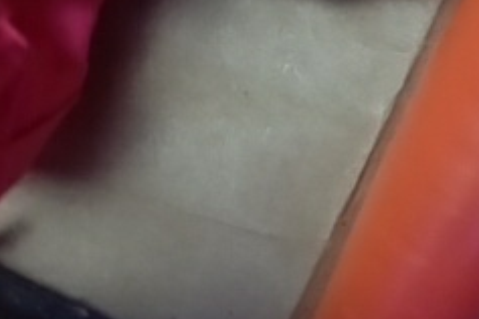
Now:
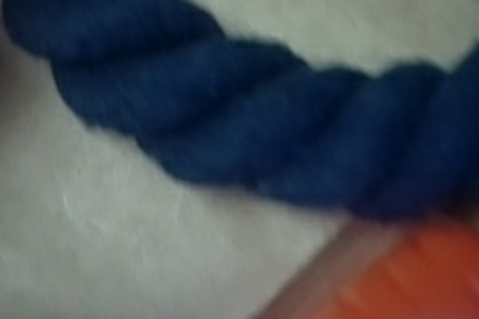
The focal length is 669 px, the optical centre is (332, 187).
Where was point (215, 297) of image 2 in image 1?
[359, 93]
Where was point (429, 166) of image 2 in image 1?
out of view
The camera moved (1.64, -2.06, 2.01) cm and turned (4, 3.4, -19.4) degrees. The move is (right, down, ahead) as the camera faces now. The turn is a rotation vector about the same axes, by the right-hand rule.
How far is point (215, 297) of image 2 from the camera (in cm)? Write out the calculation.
In image 1: (359, 93)
Lens distortion: small
Without the rotation = (359, 93) rotated by (-4, -3.4, 19.4) degrees = (342, 147)
Parallax in y = 147 − 297 = -150 px
Pixels from centre = 147 − 187 = -40 px
Depth = (focal length × move down − pixels from centre × move ahead) ÷ parallax = (669 × (-2.06) − (-40) × 2.01) ÷ (-150) = (-1378.14 − (-80.4)) ÷ (-150) = -1297.74 ÷ (-150) = 8.7 cm
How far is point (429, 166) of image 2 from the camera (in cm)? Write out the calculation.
In image 1: out of view, so can't triangulate
Estimated depth ≈ 7.7 cm
